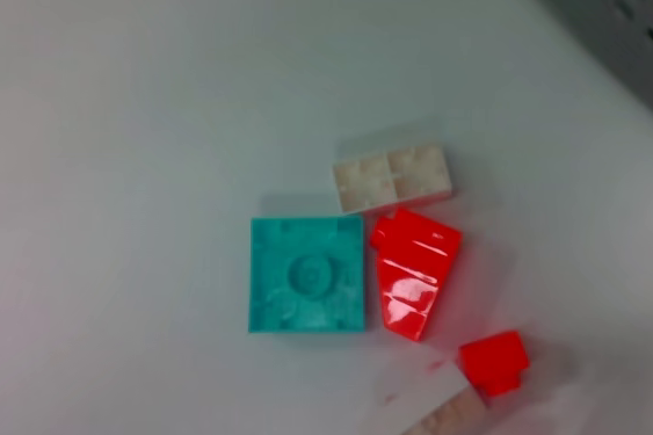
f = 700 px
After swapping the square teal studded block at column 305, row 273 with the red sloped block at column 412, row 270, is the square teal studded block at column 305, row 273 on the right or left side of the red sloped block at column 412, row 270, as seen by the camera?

right

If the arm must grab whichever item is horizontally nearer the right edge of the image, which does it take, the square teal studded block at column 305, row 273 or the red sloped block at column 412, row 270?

the red sloped block

